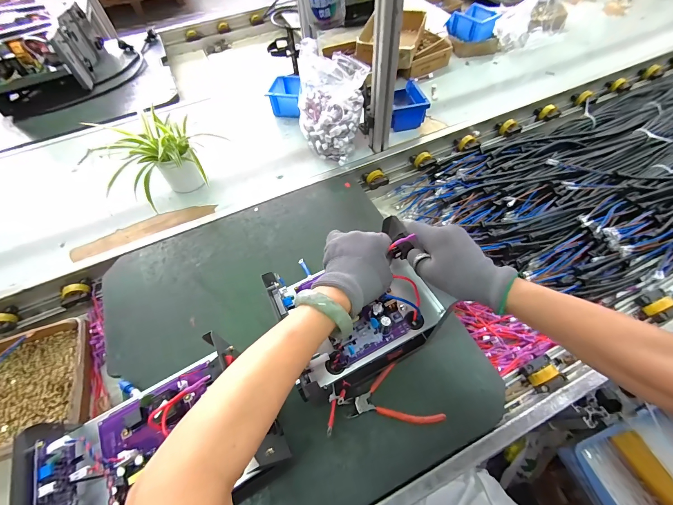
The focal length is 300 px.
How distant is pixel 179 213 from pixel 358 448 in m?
0.625

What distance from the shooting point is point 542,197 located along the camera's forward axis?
0.730 metres

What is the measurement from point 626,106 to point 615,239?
24.13 inches

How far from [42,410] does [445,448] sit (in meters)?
0.700

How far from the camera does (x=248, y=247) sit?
63.5 cm

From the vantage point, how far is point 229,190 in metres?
0.728

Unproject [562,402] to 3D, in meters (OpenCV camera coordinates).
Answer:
(0.345, 0.230, 0.452)

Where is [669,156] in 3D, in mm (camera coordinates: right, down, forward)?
(884, -255, 788)

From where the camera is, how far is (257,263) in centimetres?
61.1

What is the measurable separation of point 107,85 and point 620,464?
1636 mm

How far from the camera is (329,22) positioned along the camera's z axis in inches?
18.60

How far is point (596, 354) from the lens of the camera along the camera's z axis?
0.954 feet

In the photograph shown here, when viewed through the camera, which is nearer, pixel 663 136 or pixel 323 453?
pixel 323 453

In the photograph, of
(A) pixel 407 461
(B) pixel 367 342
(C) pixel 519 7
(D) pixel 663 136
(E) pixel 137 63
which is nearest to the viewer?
(B) pixel 367 342

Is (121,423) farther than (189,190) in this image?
No

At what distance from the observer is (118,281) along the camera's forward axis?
61.6 cm

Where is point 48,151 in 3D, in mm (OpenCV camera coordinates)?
(-800, -280, 842)

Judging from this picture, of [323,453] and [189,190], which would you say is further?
[189,190]

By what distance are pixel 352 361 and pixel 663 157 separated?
3.367 feet

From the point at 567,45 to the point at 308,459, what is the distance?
4.906ft

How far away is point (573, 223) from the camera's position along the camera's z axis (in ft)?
2.269

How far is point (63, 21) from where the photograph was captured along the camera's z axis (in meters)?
0.979

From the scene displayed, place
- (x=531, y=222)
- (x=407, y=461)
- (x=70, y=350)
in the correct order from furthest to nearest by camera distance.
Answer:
(x=531, y=222) → (x=70, y=350) → (x=407, y=461)
